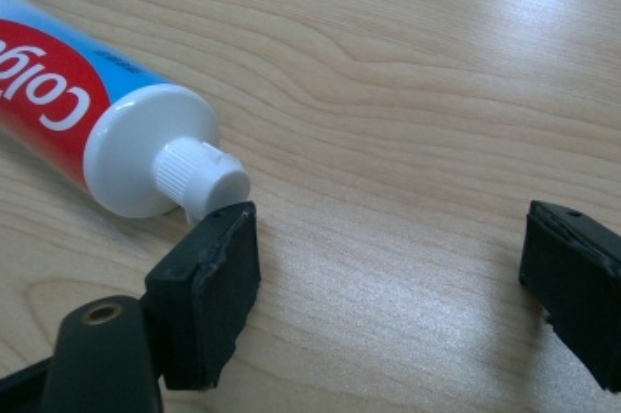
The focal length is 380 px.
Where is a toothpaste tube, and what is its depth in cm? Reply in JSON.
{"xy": [119, 128], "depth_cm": 8.7}
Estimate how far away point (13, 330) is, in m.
0.101
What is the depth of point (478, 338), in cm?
10.0
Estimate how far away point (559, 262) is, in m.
0.077
